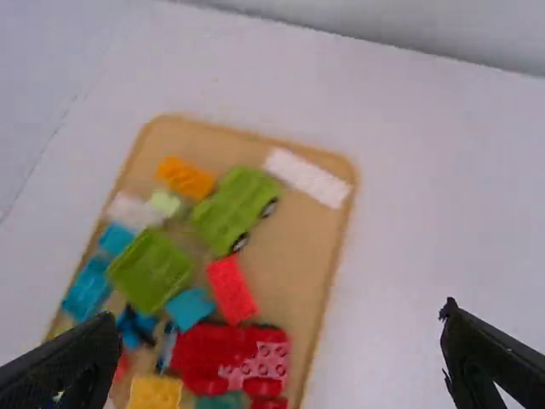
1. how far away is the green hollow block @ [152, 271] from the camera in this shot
About 327 millimetres.
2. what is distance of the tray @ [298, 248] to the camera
About 353 millimetres.
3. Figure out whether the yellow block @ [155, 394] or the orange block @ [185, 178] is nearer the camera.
The yellow block.
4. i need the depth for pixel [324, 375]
About 317 millimetres.
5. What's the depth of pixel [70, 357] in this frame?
About 73 millimetres.
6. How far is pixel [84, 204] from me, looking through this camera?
About 393 millimetres.
